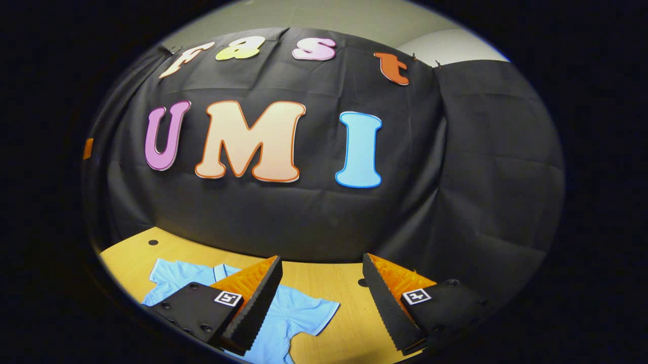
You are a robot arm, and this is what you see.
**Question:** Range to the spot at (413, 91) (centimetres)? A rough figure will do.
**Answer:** Roughly 62 cm.

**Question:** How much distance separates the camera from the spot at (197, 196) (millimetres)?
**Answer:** Maybe 435 mm.

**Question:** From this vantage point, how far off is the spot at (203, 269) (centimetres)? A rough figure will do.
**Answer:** Estimated at 34 cm.

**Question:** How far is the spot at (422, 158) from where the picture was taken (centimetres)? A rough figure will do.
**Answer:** It's about 62 cm away.

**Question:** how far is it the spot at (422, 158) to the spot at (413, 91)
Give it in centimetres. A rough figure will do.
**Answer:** About 43 cm, straight-line.

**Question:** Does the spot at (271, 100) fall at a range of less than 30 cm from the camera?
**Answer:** No.

